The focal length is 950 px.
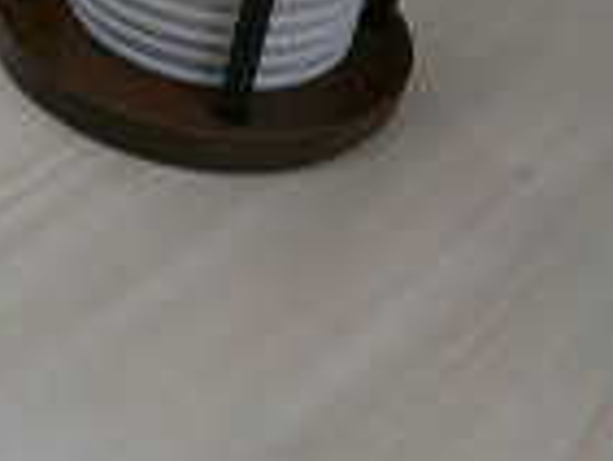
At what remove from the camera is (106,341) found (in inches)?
6.59

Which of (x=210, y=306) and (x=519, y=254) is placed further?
(x=519, y=254)

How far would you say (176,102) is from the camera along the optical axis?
20.7cm

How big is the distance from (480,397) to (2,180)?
0.105 meters

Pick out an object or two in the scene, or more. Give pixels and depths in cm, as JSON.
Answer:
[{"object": "holder", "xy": [193, 106], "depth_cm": 20.8}]

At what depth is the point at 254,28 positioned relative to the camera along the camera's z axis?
19.2 cm

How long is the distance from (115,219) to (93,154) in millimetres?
21

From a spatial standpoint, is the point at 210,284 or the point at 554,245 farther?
the point at 554,245

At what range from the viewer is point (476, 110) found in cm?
26.0

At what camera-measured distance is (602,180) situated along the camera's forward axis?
25.1 cm

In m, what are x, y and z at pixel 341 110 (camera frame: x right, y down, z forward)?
(0.007, -0.027, 0.221)

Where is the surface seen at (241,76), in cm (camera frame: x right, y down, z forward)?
(-1.4, -3.2, 19.9)

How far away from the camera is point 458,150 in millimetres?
245

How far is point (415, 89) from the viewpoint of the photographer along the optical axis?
10.26 inches

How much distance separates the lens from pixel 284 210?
0.682 feet

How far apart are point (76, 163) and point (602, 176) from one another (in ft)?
0.443

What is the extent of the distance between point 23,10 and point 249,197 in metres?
0.071

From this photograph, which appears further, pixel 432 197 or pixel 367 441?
pixel 432 197
